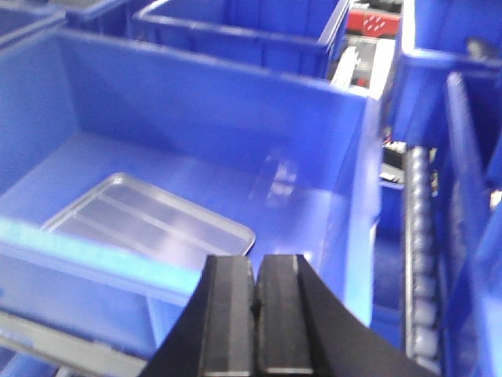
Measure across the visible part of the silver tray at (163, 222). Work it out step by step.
True size ≈ 23.9 cm
Edges: (76, 199), (252, 246)
Size in the image = √((252 − 76)² + (246 − 199)²) = 182 px
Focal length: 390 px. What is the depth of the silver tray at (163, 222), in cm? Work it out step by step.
Distance from the camera = focal length × true size / size in the image = 390 × 23.9 / 182 = 51.2 cm
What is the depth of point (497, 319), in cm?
25.5
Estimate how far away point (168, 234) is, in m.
0.48
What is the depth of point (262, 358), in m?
0.08
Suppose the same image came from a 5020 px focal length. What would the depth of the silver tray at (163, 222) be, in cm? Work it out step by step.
Distance from the camera = focal length × true size / size in the image = 5020 × 23.9 / 182 = 659.2 cm
